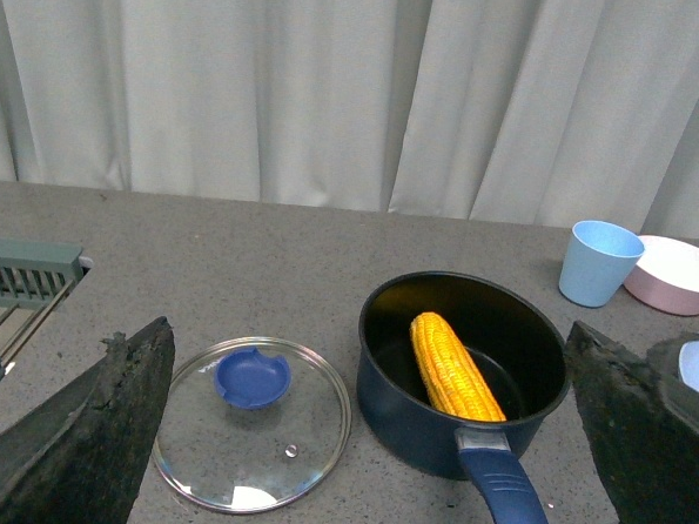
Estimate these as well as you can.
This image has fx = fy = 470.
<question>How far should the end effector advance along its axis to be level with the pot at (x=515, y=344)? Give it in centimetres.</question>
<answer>25 centimetres</answer>
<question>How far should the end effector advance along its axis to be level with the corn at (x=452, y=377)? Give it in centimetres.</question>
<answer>19 centimetres</answer>
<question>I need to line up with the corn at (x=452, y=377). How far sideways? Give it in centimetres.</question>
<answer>9 centimetres right</answer>
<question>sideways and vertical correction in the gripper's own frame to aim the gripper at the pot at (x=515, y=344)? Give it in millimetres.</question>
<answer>169 millimetres right / 226 millimetres down</answer>
